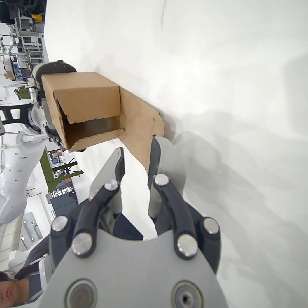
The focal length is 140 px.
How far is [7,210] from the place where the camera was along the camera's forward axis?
356 mm

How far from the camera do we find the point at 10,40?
3.104 meters

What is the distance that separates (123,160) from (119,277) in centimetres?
7.7

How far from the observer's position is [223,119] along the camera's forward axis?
90 mm

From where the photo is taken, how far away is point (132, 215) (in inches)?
11.27

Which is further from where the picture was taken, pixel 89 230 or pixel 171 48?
pixel 171 48

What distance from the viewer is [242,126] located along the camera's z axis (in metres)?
0.083

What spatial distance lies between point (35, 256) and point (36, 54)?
17.373 feet

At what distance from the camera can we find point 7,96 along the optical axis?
4.018 metres

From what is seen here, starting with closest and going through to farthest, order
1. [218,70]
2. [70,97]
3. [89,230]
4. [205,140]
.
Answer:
[89,230] → [218,70] → [205,140] → [70,97]

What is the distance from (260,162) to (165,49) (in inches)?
4.09

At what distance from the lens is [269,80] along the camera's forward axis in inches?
2.63

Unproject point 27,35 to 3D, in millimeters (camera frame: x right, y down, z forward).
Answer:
(-3151, -2965, 2775)

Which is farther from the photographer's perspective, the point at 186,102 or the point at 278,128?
the point at 186,102

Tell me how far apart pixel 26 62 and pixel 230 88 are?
580.0cm

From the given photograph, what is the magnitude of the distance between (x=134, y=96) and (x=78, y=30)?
0.203m

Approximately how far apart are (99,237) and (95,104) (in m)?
0.147

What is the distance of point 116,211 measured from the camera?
0.087 metres

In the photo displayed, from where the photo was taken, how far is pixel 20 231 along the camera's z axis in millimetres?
4380

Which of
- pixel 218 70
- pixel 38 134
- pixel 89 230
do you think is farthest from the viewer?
pixel 38 134

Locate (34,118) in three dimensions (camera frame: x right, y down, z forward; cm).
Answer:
(-22.2, -6.4, 22.8)

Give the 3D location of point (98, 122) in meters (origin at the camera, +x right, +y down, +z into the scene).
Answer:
(-0.082, -0.045, 0.192)

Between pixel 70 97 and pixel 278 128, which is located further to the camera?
pixel 70 97
